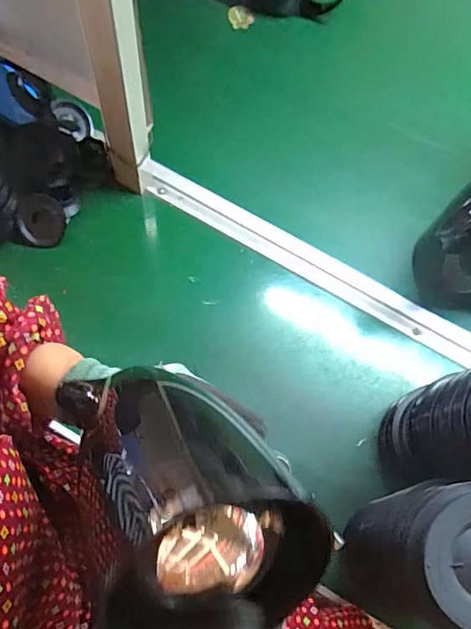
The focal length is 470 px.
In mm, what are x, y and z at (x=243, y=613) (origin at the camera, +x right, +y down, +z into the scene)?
(5, 162, 225)

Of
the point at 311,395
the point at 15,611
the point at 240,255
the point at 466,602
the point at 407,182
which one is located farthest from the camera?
the point at 407,182

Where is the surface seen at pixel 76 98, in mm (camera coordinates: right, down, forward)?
(-205, -257, 658)

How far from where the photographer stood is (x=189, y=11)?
0.81m

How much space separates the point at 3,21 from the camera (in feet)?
2.03

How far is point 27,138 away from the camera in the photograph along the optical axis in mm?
661

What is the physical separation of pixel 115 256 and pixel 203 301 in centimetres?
13.1

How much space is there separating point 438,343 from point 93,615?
51.6 cm

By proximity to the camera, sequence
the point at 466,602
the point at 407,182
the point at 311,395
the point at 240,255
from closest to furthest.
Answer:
1. the point at 466,602
2. the point at 311,395
3. the point at 240,255
4. the point at 407,182

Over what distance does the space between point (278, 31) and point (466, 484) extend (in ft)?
2.30

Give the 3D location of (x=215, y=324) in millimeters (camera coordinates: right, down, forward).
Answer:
(-28, 22, 622)

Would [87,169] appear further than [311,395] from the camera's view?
Yes

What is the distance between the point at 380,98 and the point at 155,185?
1.170 feet

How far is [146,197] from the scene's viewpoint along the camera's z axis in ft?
2.20

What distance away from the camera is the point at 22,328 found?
14.32 inches

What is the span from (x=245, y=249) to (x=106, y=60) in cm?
25.5

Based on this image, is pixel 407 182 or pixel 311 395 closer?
pixel 311 395

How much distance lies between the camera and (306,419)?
0.59 meters

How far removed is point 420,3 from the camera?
0.86 metres

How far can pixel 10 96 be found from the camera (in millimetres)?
668

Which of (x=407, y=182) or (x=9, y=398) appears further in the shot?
(x=407, y=182)

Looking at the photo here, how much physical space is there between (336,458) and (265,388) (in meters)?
0.12

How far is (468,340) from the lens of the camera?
63.1cm
